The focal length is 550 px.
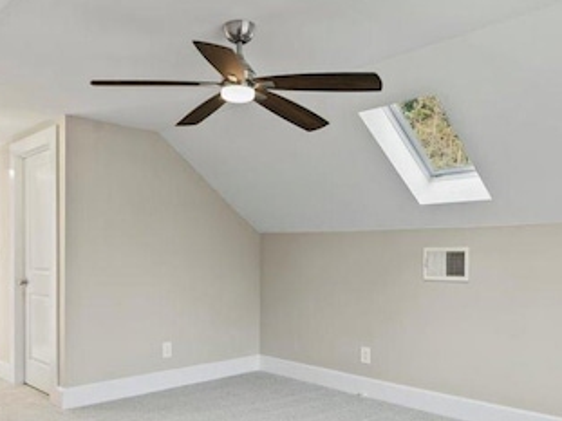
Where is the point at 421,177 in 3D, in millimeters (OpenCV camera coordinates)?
(1003, -220, 4114)

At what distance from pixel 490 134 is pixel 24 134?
365cm

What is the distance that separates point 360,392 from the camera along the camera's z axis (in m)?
4.55

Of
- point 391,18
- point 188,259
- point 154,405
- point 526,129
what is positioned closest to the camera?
point 391,18

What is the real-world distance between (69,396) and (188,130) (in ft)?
7.54

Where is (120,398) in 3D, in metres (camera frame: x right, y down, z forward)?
(-1.31, 1.53, 4.27)

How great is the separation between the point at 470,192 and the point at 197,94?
6.42ft

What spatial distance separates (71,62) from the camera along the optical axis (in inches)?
119

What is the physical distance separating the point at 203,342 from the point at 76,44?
9.97 feet

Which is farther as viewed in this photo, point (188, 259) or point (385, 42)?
point (188, 259)

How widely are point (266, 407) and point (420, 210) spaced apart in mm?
1885

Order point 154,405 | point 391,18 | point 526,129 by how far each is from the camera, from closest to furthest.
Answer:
point 391,18 → point 526,129 → point 154,405

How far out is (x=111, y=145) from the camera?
175 inches

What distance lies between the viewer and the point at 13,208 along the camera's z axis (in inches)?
186

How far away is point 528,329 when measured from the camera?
3.72 meters

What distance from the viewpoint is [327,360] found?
4.88 metres

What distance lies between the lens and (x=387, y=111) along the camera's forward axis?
3.80 metres

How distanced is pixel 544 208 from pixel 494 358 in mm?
1071

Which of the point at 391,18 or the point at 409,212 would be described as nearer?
the point at 391,18

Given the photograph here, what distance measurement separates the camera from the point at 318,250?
505 centimetres

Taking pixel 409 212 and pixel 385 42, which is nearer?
pixel 385 42

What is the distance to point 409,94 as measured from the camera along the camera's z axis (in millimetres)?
3400

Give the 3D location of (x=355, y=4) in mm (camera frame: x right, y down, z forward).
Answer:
(310, -881, 2507)
